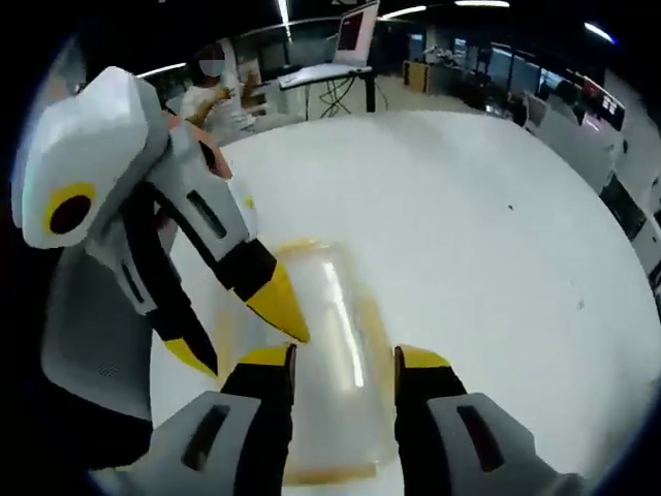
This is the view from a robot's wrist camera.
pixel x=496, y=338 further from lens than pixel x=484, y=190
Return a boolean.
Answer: False
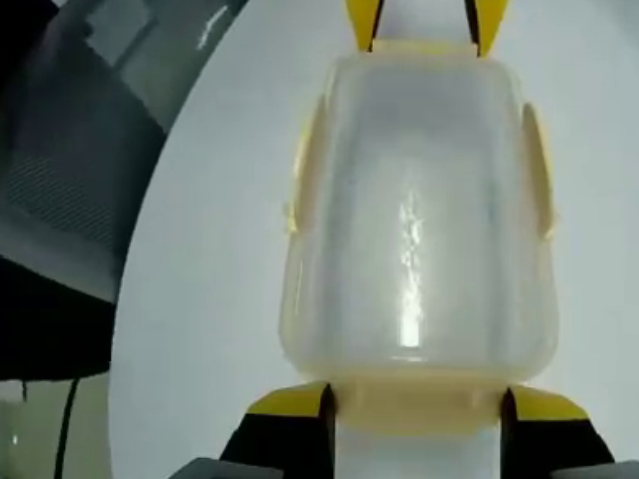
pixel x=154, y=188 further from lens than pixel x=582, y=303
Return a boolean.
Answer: True
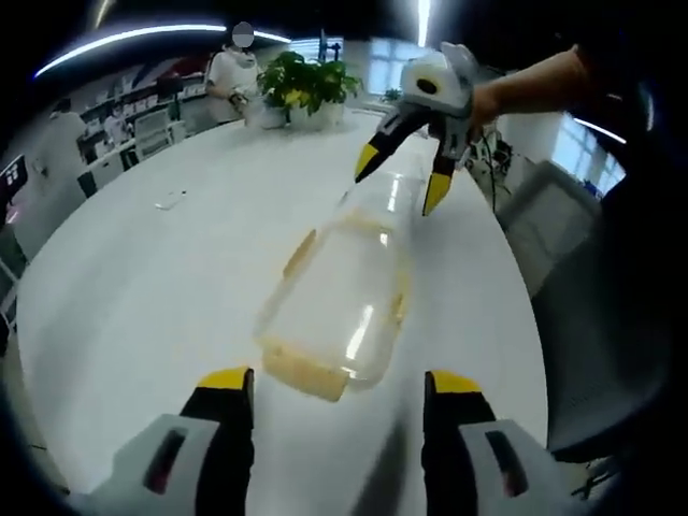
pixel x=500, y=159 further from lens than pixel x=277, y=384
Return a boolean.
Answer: True
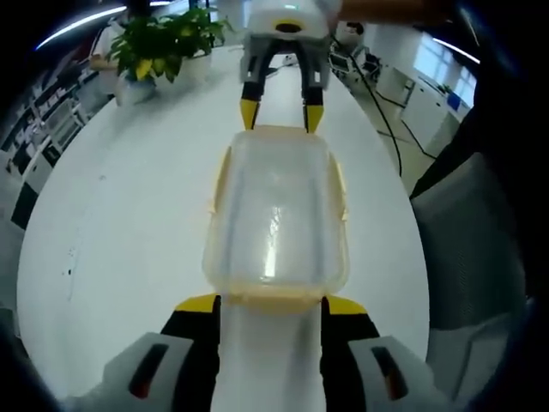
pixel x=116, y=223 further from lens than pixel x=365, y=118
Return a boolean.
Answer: False
